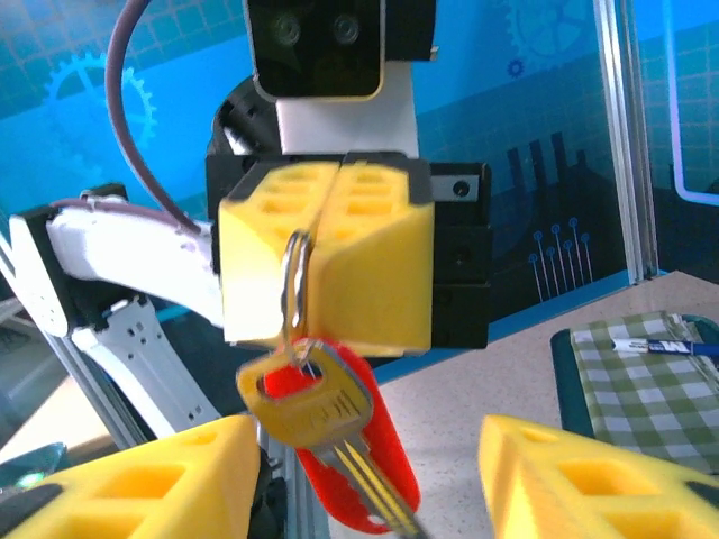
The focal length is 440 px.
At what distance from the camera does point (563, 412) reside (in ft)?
1.84

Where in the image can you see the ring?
(296, 281)

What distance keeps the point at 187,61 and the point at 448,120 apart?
0.42m

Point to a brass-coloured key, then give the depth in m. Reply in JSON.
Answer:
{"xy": [308, 401], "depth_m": 0.073}

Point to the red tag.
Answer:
[389, 451]

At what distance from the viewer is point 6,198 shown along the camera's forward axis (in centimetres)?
65.7

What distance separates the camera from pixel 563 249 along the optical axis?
84.1cm

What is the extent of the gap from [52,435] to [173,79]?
2.494 feet

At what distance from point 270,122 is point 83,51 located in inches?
22.81

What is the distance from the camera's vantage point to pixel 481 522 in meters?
0.47

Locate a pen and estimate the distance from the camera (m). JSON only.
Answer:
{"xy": [663, 346], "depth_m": 0.603}

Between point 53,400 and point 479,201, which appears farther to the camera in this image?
point 53,400

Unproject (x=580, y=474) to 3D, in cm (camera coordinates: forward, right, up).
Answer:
(7.2, 3.6, -3.3)

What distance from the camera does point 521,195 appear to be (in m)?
0.79

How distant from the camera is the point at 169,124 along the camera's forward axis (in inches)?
26.04

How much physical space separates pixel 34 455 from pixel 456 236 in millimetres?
970

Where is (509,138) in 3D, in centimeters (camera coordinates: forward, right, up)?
(75.9, 25.7, 23.5)

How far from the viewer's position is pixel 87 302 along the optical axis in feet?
1.27

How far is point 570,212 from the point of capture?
2.692 ft

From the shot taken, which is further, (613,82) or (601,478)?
(613,82)

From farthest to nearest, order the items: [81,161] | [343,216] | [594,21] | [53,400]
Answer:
1. [53,400]
2. [594,21]
3. [81,161]
4. [343,216]
